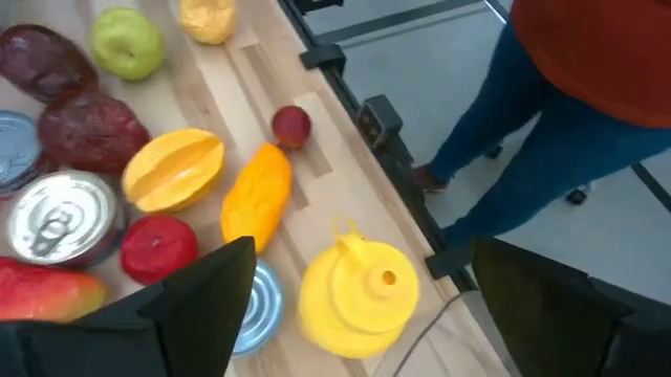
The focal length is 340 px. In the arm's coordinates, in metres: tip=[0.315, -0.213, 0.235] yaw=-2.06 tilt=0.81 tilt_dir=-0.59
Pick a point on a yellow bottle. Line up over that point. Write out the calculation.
Yellow bottle: pixel (360, 287)
Going straight down, the gripper lands at: (344, 290)
Offset right in the image ≈ 0.007 m
Offset up in the image ≈ 0.002 m
Image right, in the arm's axes = (cos(yaw), sin(yaw)) = (cos(-2.06), sin(-2.06)) = (-0.470, -0.883)
Image up, in the arm's axes = (-sin(yaw), cos(yaw)) = (0.883, -0.470)
Move = offset right × image right + offset up × image up = 0.007 × (-0.470, -0.883) + 0.002 × (0.883, -0.470) = (-0.002, -0.007) m
New position = tip + move = (0.315, -0.213) + (-0.002, -0.007) = (0.313, -0.220) m
Distance to move = √((-0.002)² + (-0.007)²) = 0.007 m
Lined up to begin with (within 0.02 m)? 0.007 < 0.02, so yes
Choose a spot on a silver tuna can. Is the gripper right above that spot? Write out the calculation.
Silver tuna can: pixel (66, 219)
Going straight down, the gripper lands at: (344, 290)
Offset right in the image ≈ -0.233 m
Offset up in the image ≈ 0.079 m
Image right, in the arm's axes = (cos(yaw), sin(yaw)) = (cos(-2.06), sin(-2.06)) = (-0.470, -0.883)
Image up, in the arm's axes = (-sin(yaw), cos(yaw)) = (0.883, -0.470)
Move = offset right × image right + offset up × image up = -0.233 × (-0.470, -0.883) + 0.079 × (0.883, -0.470) = (0.179, 0.169) m
New position = tip + move = (0.315, -0.213) + (0.179, 0.169) = (0.494, -0.044) m
Distance to move = √(0.179² + 0.169²) = 0.246 m
Lined up (within 0.02 m)? 0.246 ≥ 0.02, so no
